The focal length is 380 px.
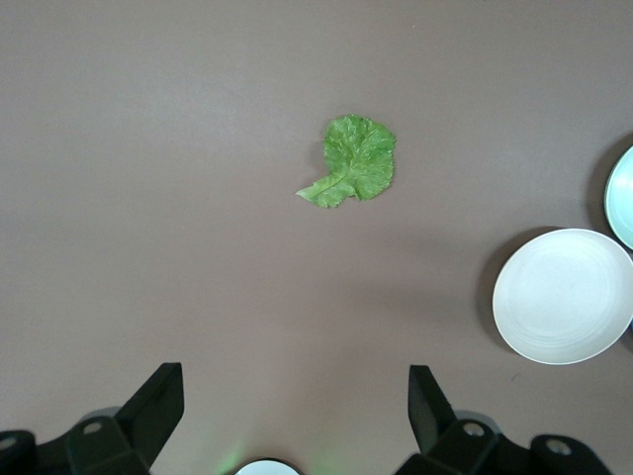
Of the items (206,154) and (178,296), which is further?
(178,296)

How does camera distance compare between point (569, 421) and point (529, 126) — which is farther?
point (569, 421)

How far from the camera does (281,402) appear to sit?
686 millimetres

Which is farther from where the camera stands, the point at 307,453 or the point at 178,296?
the point at 307,453

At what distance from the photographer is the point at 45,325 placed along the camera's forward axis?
2.211 feet

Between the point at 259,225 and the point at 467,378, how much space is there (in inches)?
17.52

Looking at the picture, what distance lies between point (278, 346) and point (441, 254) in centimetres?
31.8

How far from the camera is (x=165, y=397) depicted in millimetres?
135

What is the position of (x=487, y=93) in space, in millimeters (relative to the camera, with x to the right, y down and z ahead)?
(254, -224, 577)

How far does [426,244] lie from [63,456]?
22.78 inches

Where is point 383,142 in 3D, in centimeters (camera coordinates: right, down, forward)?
(9.7, -15.1, 58.6)

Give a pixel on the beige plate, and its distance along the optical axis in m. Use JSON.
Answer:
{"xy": [562, 296], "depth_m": 0.620}

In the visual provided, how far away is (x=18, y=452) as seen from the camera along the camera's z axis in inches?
3.72

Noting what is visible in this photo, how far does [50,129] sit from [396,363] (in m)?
0.689

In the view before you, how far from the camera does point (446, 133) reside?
590mm

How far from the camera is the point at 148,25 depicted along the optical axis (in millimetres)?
575

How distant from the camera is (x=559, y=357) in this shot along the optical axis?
24.72 inches

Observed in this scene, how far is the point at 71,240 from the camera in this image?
64.3 centimetres
